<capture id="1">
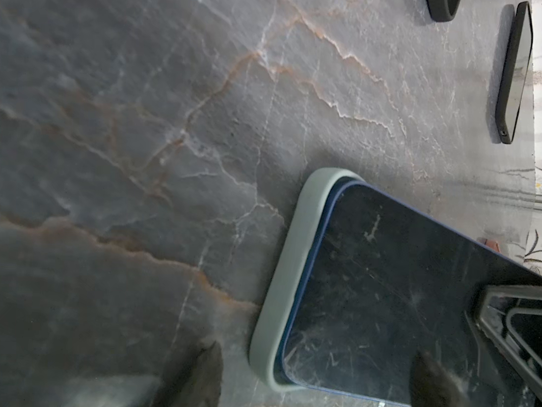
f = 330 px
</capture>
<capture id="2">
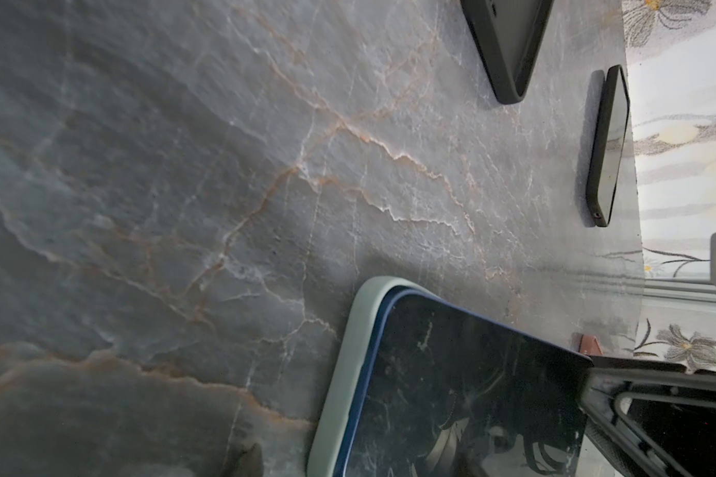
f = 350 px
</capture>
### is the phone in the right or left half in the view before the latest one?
right

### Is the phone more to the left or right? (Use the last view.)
right

